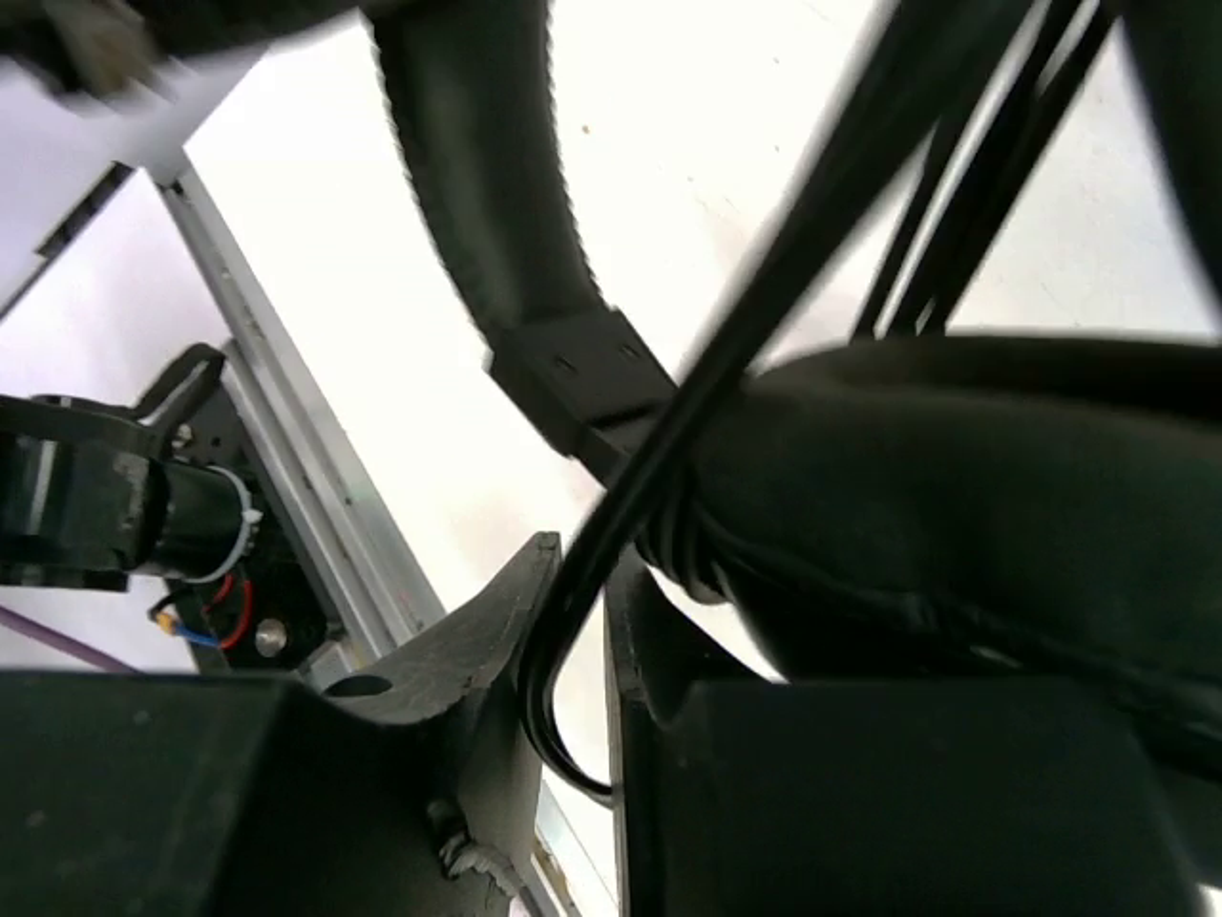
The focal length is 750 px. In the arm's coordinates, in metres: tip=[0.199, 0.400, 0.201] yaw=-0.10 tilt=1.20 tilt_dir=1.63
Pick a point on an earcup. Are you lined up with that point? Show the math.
Earcup: pixel (955, 478)
Spot straight below the gripper: (765, 621)
Offset right in the image ≈ 0.067 m
Offset up in the image ≈ -0.004 m
Image right, in the arm's axes = (cos(yaw), sin(yaw)) = (cos(-0.10), sin(-0.10)) = (0.995, -0.100)
Image up, in the arm's axes = (-sin(yaw), cos(yaw)) = (0.100, 0.995)
Move = offset right * image right + offset up * image up = 0.067 * (0.995, -0.100) + (-0.004) * (0.100, 0.995) = (0.066, -0.011) m
Target = tip + move = (0.199, 0.400) + (0.066, -0.011) = (0.265, 0.389) m
Length of the move = sqrt(0.066^2 + (-0.011)^2) = 0.067 m
Lined up (within 0.02 m)? 0.067 >= 0.02, so no
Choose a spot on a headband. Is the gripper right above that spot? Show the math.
Headband: pixel (468, 172)
Spot straight below the gripper: (765, 621)
Offset right in the image ≈ -0.004 m
Offset up in the image ≈ 0.061 m
Image right, in the arm's axes = (cos(yaw), sin(yaw)) = (cos(-0.10), sin(-0.10)) = (0.995, -0.100)
Image up, in the arm's axes = (-sin(yaw), cos(yaw)) = (0.100, 0.995)
Move = offset right * image right + offset up * image up = -0.004 * (0.995, -0.100) + 0.061 * (0.100, 0.995) = (0.002, 0.061) m
Target = tip + move = (0.199, 0.400) + (0.002, 0.061) = (0.201, 0.461) m
Length of the move = sqrt(0.002^2 + 0.061^2) = 0.061 m
Lined up (within 0.02 m)? 0.061 >= 0.02, so no
